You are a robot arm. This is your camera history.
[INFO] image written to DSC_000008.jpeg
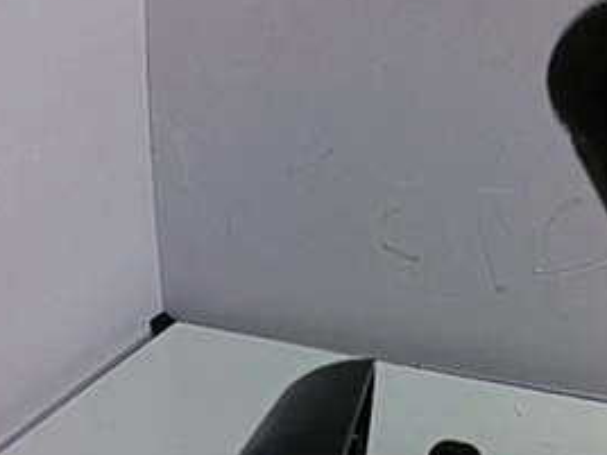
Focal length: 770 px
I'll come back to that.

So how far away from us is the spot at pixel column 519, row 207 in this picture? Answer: 28.7 inches.
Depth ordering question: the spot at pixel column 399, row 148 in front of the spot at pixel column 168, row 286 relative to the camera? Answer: Yes.
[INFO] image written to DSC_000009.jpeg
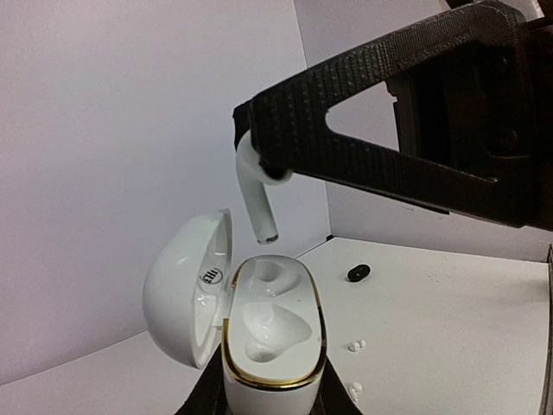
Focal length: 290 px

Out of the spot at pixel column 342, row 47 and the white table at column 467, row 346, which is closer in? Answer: The white table at column 467, row 346.
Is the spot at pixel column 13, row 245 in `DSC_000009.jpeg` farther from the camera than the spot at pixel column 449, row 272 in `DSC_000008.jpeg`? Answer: No.
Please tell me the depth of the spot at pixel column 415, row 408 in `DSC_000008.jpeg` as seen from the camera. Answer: 27.9 inches.
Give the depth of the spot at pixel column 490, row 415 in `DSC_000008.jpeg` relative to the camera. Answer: 27.2 inches.
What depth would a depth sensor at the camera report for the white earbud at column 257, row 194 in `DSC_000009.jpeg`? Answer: 2.9 inches.
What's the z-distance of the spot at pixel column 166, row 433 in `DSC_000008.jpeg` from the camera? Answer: 26.8 inches.
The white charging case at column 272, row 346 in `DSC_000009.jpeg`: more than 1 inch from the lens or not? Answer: Yes.
